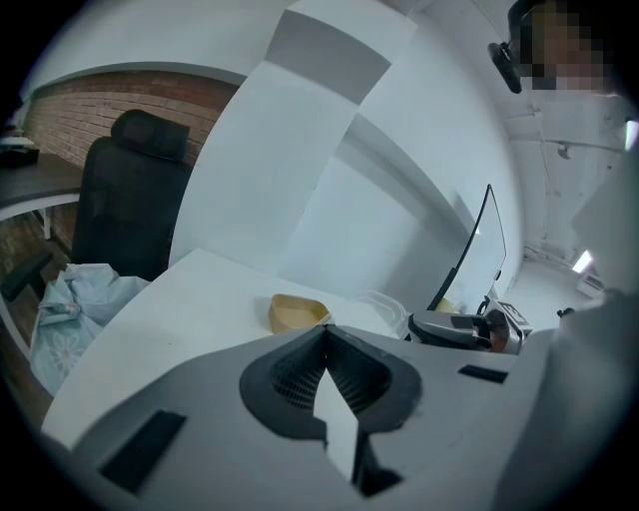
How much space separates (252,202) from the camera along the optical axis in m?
0.435

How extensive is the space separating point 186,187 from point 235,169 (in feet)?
0.639

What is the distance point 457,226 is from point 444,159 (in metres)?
0.508

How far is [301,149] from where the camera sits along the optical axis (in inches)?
16.53

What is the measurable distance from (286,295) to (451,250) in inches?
53.10

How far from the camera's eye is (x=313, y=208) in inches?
25.90

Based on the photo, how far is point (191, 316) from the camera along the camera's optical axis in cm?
21.2

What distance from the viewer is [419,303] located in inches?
43.21

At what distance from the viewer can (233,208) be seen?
1.392 feet

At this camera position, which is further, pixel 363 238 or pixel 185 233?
pixel 363 238

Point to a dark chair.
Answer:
(131,209)

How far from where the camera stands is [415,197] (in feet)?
2.557

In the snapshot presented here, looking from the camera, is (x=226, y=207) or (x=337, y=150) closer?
(x=226, y=207)

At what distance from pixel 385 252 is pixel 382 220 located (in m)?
0.190

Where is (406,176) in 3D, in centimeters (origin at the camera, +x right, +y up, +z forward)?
(47.2, 42.5, 70.6)

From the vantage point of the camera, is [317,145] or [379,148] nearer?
[317,145]

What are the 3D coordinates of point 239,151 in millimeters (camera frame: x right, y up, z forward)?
(-249, 314, 375)

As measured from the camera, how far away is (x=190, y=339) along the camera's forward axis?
0.176m
